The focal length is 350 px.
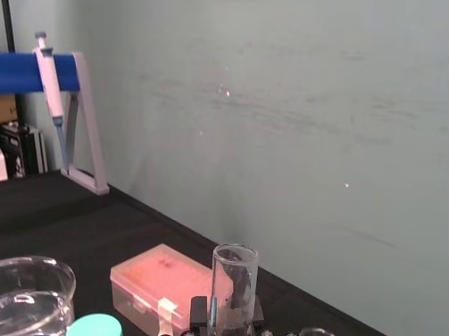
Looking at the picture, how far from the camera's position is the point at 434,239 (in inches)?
24.09

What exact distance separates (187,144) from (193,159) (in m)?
0.047

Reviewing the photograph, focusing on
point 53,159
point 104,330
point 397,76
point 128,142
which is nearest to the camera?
point 104,330

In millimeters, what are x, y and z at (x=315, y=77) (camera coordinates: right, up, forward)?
(175, 174, 697)

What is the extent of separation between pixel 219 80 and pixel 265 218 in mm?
351

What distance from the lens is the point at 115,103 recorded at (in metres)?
1.185

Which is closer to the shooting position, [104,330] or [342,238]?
[104,330]

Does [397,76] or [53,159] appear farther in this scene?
[53,159]

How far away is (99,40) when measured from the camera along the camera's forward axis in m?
1.174

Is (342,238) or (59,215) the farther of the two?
(342,238)

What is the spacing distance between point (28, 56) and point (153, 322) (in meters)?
0.516

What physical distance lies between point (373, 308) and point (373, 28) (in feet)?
1.745

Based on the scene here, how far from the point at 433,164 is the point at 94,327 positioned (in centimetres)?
57.7

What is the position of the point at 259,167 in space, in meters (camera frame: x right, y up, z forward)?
(0.080, 0.002, 0.833)

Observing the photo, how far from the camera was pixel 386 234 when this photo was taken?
2.183 feet

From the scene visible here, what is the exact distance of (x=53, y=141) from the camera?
1.611 metres

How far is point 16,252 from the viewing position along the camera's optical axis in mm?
495

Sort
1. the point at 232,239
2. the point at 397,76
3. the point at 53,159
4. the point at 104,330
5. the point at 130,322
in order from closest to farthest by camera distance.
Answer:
the point at 104,330, the point at 130,322, the point at 397,76, the point at 232,239, the point at 53,159

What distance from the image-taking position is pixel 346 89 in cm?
66.4

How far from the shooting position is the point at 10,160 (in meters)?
1.641

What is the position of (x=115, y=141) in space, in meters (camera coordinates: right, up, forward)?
(-0.388, 0.095, 1.235)

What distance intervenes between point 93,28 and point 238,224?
32.64 inches

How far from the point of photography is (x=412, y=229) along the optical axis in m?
0.632
